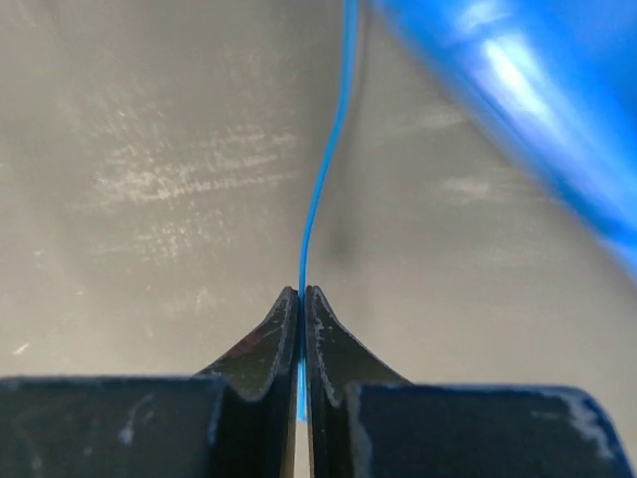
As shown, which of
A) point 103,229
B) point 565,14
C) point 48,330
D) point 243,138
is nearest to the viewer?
point 565,14

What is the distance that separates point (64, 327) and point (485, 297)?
186 mm

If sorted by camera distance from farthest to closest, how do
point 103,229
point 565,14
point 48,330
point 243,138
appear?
point 48,330 → point 103,229 → point 243,138 → point 565,14

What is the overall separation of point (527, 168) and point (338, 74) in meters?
0.070

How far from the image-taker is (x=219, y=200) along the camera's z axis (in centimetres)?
15.9

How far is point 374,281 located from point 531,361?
75 mm

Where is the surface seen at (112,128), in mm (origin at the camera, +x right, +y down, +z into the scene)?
(-74, -40, 151)

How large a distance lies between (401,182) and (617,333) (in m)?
0.105

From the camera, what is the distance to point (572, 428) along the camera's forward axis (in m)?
0.032

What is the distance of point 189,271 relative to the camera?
175mm

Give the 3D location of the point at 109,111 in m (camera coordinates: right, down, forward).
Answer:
(-0.074, -0.045, 0.149)

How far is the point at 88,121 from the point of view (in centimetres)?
15.1

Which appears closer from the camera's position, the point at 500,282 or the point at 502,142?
the point at 502,142

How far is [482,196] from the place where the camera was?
148 mm

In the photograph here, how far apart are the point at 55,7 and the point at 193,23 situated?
0.152 feet

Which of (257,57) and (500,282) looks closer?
(257,57)

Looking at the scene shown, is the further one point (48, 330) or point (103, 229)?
point (48, 330)

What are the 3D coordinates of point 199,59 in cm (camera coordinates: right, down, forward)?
(-3.9, -5.8, 13.8)

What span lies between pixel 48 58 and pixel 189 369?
13.8cm

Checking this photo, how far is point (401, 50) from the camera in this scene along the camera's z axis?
13.0cm

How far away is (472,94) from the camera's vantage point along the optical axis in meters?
0.131

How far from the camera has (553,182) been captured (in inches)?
5.45

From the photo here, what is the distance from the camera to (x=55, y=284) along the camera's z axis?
0.608 feet
